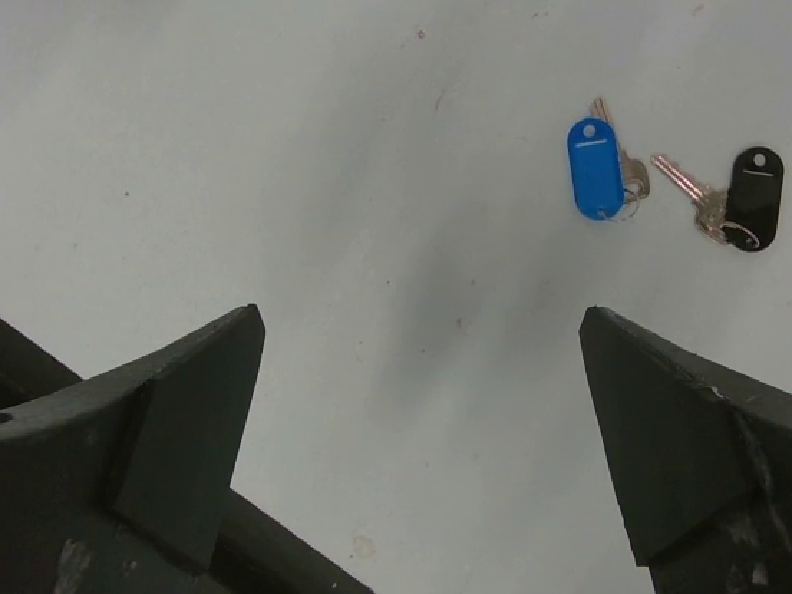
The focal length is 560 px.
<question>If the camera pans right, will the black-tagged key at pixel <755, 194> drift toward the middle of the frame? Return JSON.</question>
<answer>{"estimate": "yes"}</answer>
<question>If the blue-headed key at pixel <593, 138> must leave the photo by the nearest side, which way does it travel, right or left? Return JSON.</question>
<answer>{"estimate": "right"}</answer>
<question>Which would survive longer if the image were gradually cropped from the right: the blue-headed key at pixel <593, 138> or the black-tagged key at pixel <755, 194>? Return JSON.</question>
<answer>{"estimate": "the blue-headed key"}</answer>
